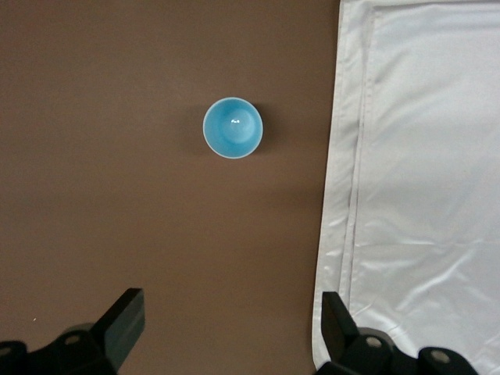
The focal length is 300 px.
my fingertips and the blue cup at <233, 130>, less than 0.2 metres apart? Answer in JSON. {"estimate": false}
